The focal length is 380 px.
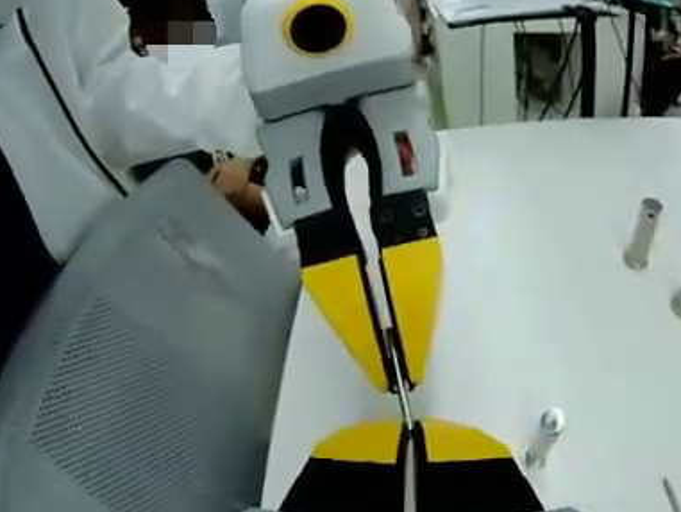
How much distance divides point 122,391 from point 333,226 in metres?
0.190

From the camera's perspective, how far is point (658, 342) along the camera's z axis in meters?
0.206

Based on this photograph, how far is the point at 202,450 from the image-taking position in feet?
0.792

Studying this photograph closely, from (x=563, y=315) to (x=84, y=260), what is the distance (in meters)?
0.352

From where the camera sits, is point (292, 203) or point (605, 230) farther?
point (605, 230)

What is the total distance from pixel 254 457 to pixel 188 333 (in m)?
0.112

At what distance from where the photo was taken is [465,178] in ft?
1.399

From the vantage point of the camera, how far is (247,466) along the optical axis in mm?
266

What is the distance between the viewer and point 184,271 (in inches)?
11.14

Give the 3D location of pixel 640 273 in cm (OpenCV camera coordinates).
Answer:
(25.8, 1.6, 25.6)

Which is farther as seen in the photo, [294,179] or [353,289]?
[294,179]

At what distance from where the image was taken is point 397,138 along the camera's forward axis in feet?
0.492

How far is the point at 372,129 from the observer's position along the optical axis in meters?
0.155

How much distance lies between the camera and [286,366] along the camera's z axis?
0.977ft

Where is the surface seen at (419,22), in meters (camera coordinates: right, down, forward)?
(0.651, -2.129, 2.949)

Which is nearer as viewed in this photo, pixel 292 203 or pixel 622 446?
pixel 292 203

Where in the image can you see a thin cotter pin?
(397,378)

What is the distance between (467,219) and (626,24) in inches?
72.33
